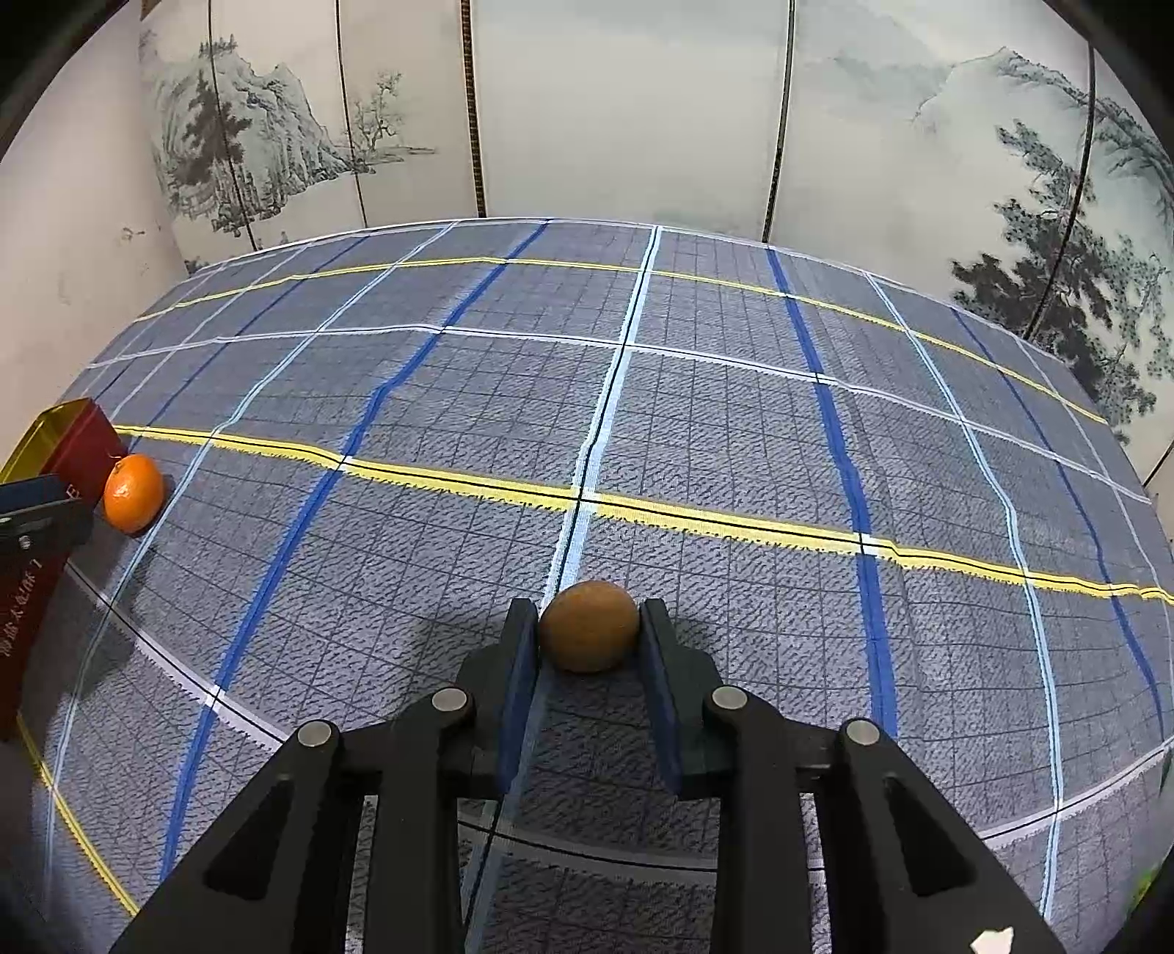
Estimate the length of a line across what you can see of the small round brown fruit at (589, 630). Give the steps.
Real size ≈ 2.4 cm
Edges: (589, 580), (589, 674)
Size in pixels = 674 − 580 = 94 px
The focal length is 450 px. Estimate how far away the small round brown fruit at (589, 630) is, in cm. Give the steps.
Depth = focal length × real size / size in pixels = 450 × 2.4 / 94 = 11.5 cm
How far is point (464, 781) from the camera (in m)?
0.061
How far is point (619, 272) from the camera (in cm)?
28.7
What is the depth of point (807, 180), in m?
0.498
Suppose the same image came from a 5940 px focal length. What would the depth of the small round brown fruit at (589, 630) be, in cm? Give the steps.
Depth = focal length × real size / size in pixels = 5940 × 2.4 / 94 = 151.7 cm
